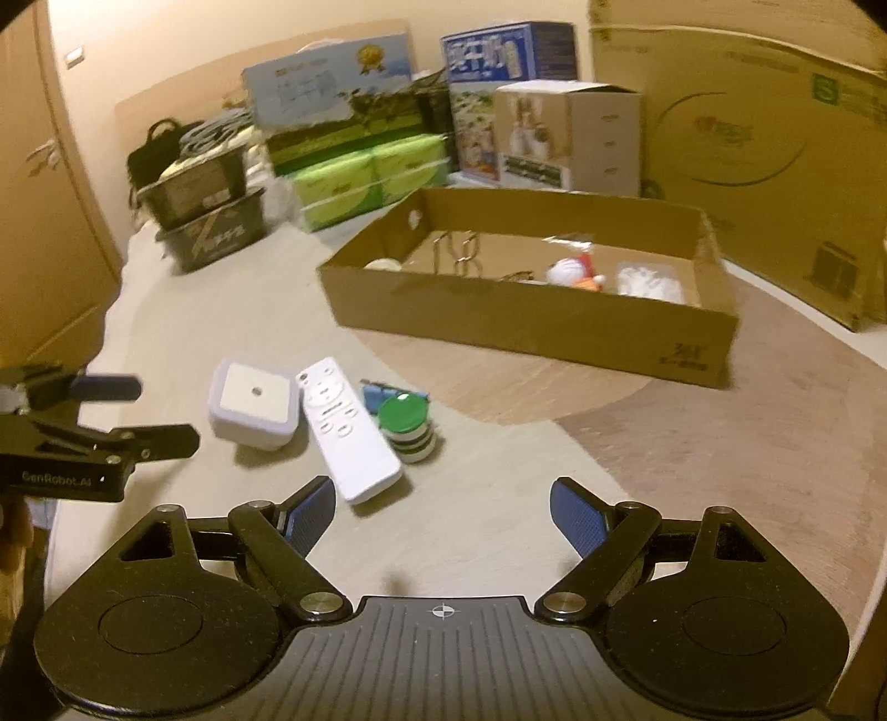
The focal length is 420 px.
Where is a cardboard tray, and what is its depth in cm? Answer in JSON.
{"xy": [645, 336], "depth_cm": 26.3}
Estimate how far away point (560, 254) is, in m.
0.431
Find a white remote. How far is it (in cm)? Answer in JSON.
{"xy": [361, 461], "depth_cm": 24.1}
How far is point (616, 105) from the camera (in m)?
0.365
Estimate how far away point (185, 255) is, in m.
0.575
